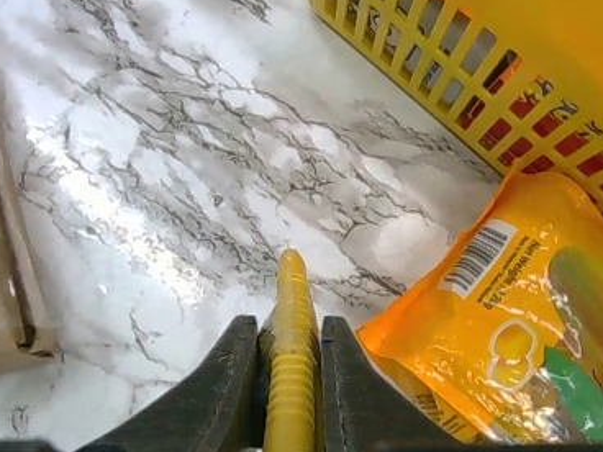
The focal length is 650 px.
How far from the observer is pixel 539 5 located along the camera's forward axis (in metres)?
0.251

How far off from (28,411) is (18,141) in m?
0.145

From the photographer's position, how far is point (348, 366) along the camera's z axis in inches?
4.36

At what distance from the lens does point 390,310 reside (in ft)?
1.050

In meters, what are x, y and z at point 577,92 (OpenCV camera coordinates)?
(0.119, -0.057, 0.274)

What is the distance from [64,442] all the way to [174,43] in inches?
9.06

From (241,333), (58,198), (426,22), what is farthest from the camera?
(58,198)

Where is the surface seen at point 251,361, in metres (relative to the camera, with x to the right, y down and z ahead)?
(-0.009, 0.025, 0.116)

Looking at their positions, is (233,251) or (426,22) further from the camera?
(233,251)

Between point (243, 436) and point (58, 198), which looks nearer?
point (243, 436)

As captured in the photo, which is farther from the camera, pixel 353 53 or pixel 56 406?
pixel 353 53

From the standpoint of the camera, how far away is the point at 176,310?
13.56 inches

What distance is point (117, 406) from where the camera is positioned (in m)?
0.328

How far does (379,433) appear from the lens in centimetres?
8.2

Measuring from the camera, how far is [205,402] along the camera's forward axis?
9.5cm

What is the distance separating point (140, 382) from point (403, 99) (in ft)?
0.736

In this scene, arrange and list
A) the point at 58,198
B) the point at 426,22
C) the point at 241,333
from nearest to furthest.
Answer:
the point at 241,333
the point at 426,22
the point at 58,198

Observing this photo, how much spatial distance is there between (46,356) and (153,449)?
25.8 cm

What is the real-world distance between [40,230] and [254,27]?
6.79 inches

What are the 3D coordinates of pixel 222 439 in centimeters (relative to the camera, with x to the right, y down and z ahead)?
(-1.0, 2.7, 8.1)

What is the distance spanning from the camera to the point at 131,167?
362 mm

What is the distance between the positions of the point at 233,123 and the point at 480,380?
0.649 ft

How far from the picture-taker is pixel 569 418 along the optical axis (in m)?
0.284
